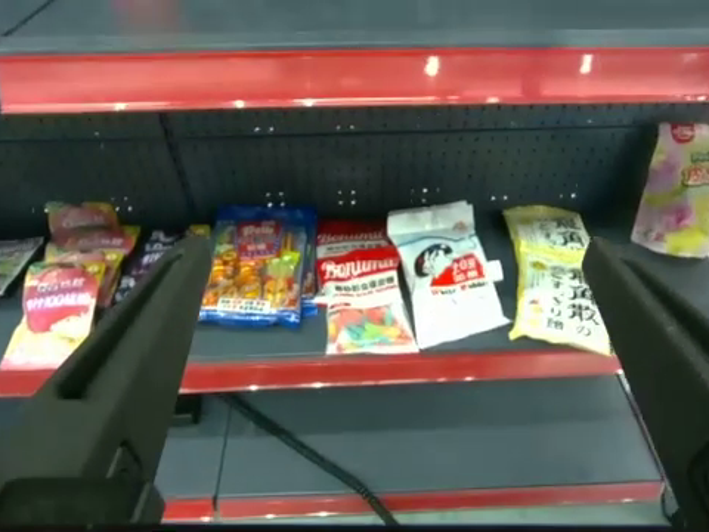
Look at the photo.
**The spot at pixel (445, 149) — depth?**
77.2 cm, roughly.

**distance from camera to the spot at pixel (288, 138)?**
It's 74.5 cm away.

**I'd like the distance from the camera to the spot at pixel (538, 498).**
The camera is 93.9 cm from the spot at pixel (538, 498).

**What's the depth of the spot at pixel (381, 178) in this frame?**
Approximately 80.3 cm.

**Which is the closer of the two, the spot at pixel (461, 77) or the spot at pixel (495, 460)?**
The spot at pixel (461, 77) is closer to the camera.

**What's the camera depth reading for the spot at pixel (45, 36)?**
The camera is 37.8 cm from the spot at pixel (45, 36).

